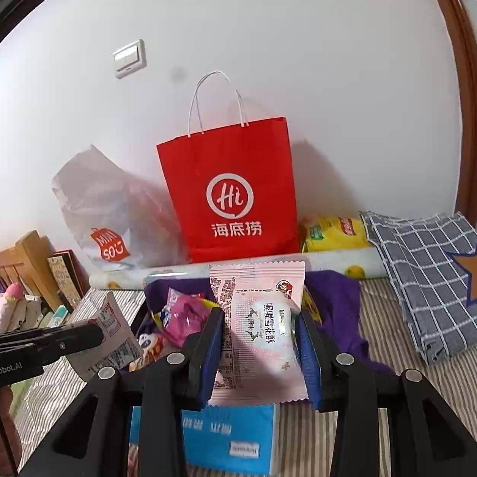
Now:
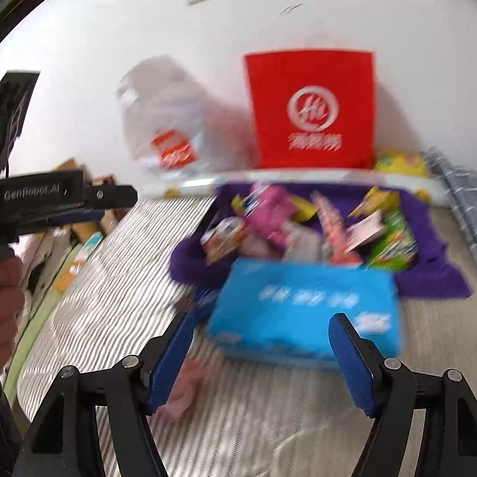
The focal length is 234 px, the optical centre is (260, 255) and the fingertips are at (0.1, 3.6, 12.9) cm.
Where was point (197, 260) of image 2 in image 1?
[123, 371]
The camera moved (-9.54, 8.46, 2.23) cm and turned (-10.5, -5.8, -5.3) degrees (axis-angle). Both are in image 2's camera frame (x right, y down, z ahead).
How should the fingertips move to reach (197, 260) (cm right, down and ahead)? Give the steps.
Same point in image 1: (123, 371)
Lens distortion: too large to triangulate
Depth by eye ≈ 26.8 cm
Right of the camera ≈ -7.4 cm
Down from the camera ≈ 0.7 cm
From the fingertips = (right, down, depth) − fingertips = (-7.4, 0.7, 26.8) − (0.1, 3.6, 12.9) = (-7.5, -2.9, 13.9) cm
Between the fingers? no
